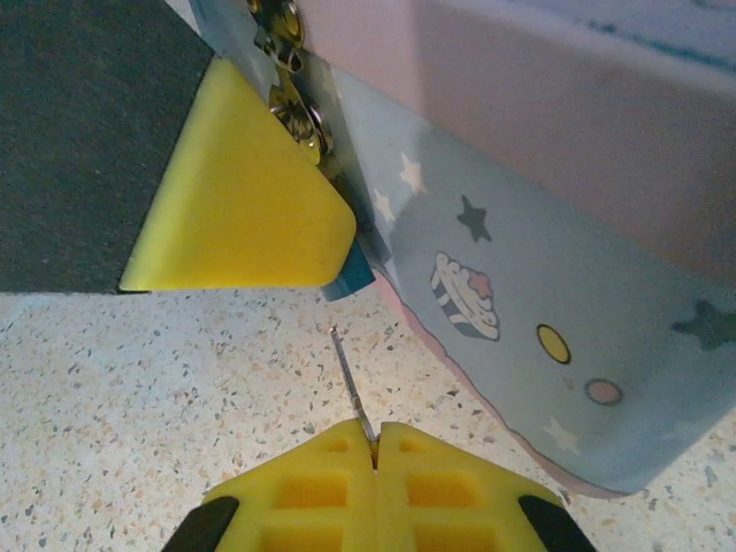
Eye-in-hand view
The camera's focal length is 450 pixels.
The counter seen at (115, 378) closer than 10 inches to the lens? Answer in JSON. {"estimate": true}
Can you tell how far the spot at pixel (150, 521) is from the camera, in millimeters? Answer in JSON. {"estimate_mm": 153}
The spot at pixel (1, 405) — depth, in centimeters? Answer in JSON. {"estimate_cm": 21.0}
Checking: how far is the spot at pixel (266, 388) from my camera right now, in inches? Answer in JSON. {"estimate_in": 6.4}
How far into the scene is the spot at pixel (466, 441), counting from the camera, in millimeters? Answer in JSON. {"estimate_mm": 129}
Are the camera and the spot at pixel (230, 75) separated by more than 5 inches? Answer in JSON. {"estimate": false}
